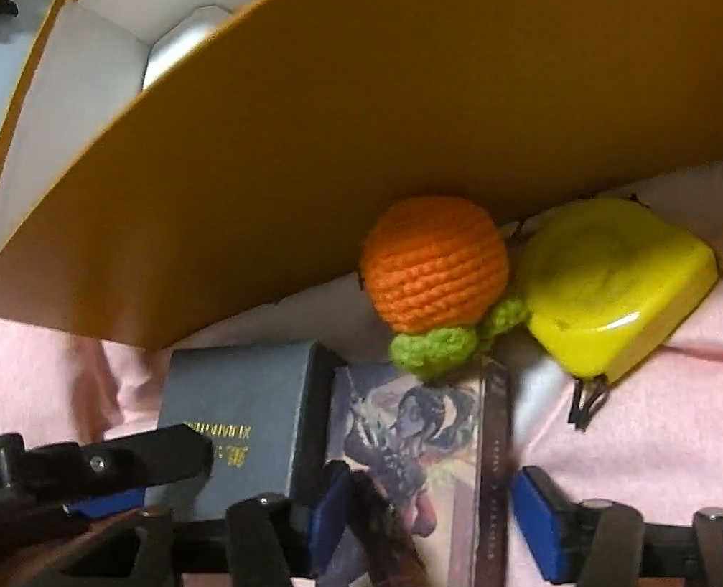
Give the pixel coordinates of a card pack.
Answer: (418, 478)
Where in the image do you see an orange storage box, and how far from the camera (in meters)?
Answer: (411, 119), 0.130m
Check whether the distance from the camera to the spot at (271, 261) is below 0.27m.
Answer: Yes
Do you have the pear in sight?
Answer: No
